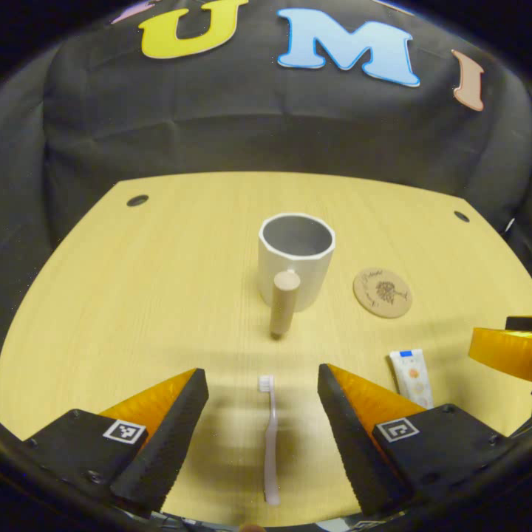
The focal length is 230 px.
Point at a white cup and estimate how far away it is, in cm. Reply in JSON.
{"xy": [295, 258], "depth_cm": 25.8}
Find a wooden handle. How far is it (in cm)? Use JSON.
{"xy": [284, 301], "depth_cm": 23.2}
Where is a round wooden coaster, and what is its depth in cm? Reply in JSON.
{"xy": [383, 292], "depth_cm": 35.2}
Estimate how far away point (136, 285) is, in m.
0.359
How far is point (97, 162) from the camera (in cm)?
64.5
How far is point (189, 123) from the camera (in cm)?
56.3
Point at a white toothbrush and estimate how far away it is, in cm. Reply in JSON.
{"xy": [270, 436], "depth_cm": 20.2}
